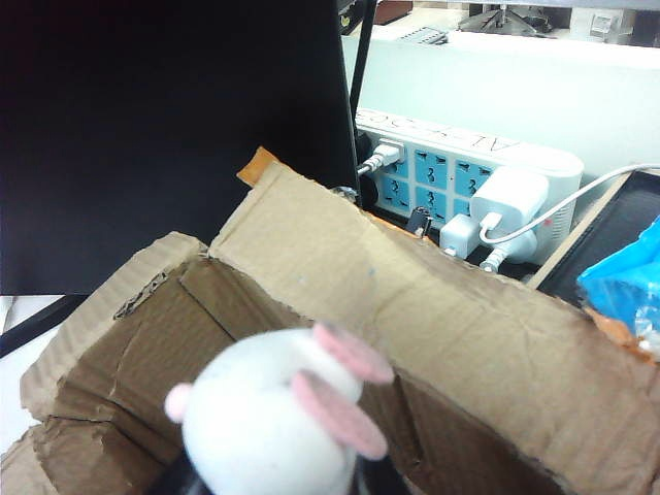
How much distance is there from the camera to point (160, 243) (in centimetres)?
24.3

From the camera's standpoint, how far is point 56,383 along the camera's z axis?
0.653 ft

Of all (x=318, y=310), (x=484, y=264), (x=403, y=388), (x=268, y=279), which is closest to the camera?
(x=403, y=388)

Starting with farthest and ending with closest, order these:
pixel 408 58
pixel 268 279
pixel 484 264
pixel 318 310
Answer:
pixel 408 58, pixel 484 264, pixel 268 279, pixel 318 310

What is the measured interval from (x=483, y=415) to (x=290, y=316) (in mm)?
87

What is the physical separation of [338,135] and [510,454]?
211mm

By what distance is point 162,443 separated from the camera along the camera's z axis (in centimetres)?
23.6

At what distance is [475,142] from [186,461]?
1.209 ft

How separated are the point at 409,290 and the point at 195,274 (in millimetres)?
109

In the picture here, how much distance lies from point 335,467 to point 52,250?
35.8 centimetres

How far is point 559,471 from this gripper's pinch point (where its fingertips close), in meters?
0.068

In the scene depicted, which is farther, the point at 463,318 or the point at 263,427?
the point at 463,318

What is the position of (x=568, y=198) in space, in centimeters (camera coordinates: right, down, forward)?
(15.9, -3.2, 32.2)

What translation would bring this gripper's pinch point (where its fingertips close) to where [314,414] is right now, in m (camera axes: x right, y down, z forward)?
(0.005, -0.009, -0.018)

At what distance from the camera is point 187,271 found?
0.223 m

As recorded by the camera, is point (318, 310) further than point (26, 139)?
No

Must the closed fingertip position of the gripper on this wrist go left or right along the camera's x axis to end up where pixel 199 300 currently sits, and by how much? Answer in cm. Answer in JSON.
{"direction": "left", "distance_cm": 5.8}

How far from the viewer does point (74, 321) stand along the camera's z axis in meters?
0.232

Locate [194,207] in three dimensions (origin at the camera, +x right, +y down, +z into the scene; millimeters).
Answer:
(-98, -27, 327)

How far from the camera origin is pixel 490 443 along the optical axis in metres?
0.129

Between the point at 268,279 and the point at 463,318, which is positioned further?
the point at 268,279

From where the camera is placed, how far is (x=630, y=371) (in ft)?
0.416

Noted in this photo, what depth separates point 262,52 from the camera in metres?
0.261

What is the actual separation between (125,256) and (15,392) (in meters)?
0.143

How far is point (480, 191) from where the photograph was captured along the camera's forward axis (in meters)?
0.358

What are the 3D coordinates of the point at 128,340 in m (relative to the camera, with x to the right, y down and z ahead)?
(-0.094, 0.043, 0.214)

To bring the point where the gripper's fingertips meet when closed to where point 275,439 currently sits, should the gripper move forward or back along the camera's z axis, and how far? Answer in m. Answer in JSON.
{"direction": "back", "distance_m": 0.020}
